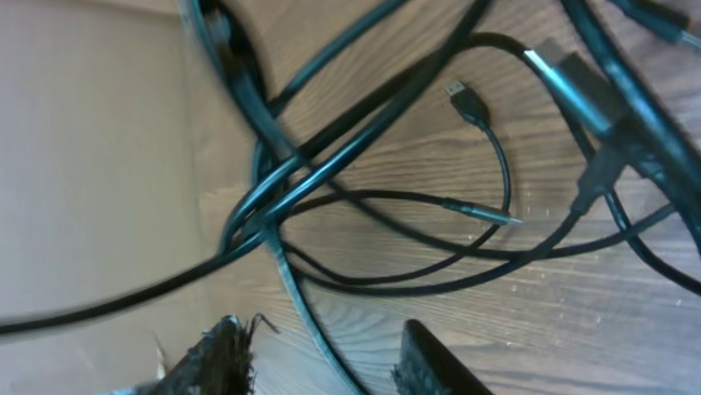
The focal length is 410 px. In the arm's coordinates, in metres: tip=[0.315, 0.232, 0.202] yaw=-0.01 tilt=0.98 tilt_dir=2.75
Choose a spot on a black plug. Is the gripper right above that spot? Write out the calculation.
Black plug: at (467, 102)
Going straight down, the gripper lands at: (648, 229)
Gap right in the image ≈ -0.119 m
Gap up in the image ≈ 0.077 m
Image right, in the arm's axes = (cos(yaw), sin(yaw)) = (cos(-0.01), sin(-0.01)) = (1.000, -0.010)
Image up, in the arm's axes = (-sin(yaw), cos(yaw)) = (0.010, 1.000)
Move = gap right × image right + gap up × image up = -0.119 × (1.000, -0.010) + 0.077 × (0.010, 1.000) = (-0.118, 0.078) m
Goal = tip + move = (0.315, 0.232) + (-0.118, 0.078) = (0.197, 0.310) m
Distance to move = √((-0.118)² + 0.078²) = 0.141 m
Lined up (within 0.02 m)? 0.141 ≥ 0.02, so no
